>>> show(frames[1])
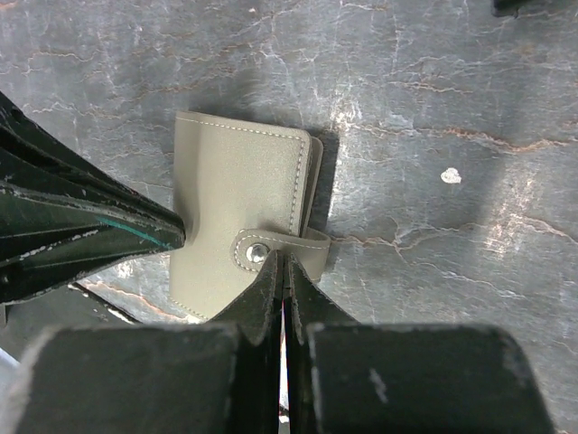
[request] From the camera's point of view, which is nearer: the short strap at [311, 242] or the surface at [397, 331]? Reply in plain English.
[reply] Of the two, the short strap at [311, 242] and the surface at [397, 331], the one nearest the camera is the surface at [397, 331].
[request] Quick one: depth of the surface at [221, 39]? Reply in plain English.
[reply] The estimated depth of the surface at [221, 39] from the camera is 16.9cm.
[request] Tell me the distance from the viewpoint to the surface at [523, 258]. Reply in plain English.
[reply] The surface at [523, 258] lies at roughly 13.2cm from the camera.
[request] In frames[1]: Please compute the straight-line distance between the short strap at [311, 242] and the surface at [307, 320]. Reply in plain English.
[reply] The distance from the short strap at [311, 242] to the surface at [307, 320] is 7.4cm.
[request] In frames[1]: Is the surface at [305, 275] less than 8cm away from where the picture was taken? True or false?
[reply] false
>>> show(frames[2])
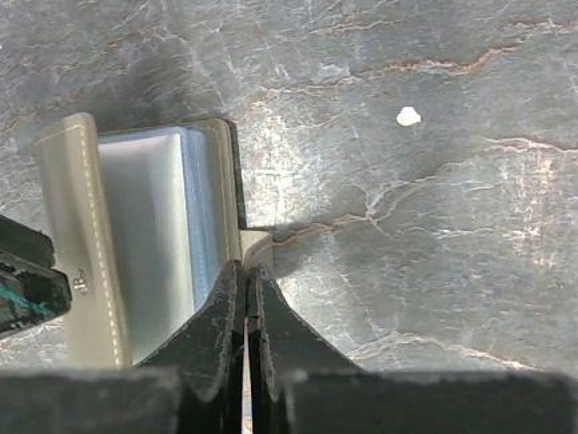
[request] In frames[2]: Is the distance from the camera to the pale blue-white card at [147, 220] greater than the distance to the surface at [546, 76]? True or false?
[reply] true
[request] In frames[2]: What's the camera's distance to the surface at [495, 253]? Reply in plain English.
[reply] The image puts the surface at [495, 253] at a depth of 17.5cm.
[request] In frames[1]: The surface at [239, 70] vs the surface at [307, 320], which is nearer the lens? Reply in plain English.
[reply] Of the surface at [239, 70] and the surface at [307, 320], nearest the camera position is the surface at [307, 320].
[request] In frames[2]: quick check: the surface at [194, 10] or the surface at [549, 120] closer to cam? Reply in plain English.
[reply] The surface at [194, 10] and the surface at [549, 120] differ in depth, and the closer of them is the surface at [549, 120].
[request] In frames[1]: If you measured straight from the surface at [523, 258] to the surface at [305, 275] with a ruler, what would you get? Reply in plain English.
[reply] Going straight from the surface at [523, 258] to the surface at [305, 275] covers 8.5cm.
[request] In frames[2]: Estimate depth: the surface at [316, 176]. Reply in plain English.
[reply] In camera coordinates, the surface at [316, 176] has a depth of 18.7cm.
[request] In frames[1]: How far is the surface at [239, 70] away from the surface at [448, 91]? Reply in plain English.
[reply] Between the surface at [239, 70] and the surface at [448, 91], the distance is 9.3cm.
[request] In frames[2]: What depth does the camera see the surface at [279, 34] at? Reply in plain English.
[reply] Along the camera's viewing axis, the surface at [279, 34] is 18.3cm out.
